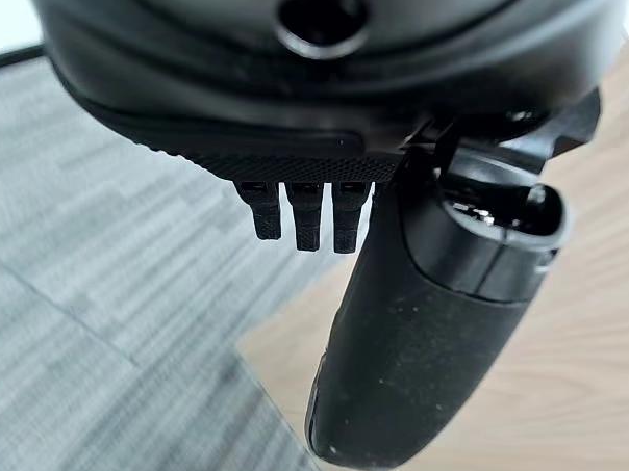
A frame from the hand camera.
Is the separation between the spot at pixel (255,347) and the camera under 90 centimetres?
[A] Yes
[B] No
A
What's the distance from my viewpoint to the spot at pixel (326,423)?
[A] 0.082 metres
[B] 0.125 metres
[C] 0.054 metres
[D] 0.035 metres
A
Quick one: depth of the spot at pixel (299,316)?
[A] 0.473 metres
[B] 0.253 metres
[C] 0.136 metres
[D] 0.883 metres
A
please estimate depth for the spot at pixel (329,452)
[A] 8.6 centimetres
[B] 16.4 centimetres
A
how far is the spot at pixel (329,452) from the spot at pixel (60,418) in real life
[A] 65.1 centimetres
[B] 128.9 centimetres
A
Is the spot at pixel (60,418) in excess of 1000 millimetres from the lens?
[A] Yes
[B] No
B
